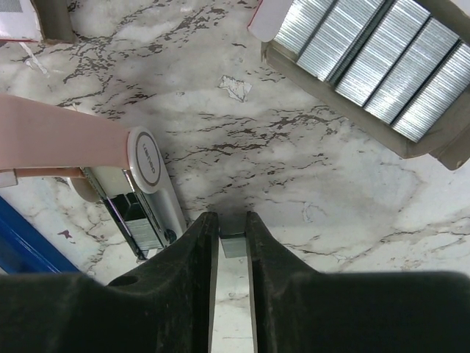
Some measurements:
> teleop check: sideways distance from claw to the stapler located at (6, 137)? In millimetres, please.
Left by 44 millimetres
